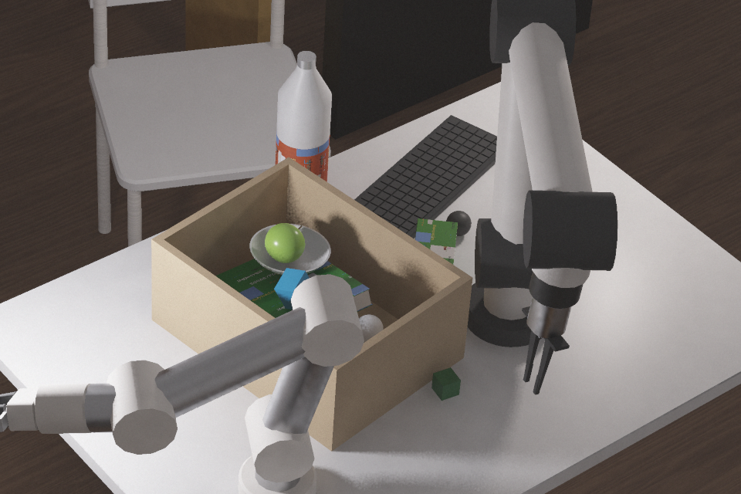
the bottle at pixel (x=304, y=117) aperture needed = 0.09 metres
